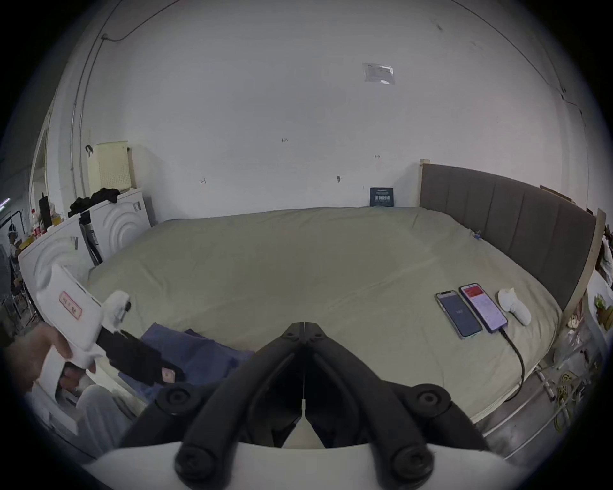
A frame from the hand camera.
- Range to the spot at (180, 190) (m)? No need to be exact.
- 1.18 meters
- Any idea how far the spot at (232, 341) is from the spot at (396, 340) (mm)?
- 311 millimeters
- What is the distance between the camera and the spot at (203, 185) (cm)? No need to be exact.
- 117 centimeters
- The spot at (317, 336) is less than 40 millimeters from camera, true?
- no
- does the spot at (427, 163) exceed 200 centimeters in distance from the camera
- no
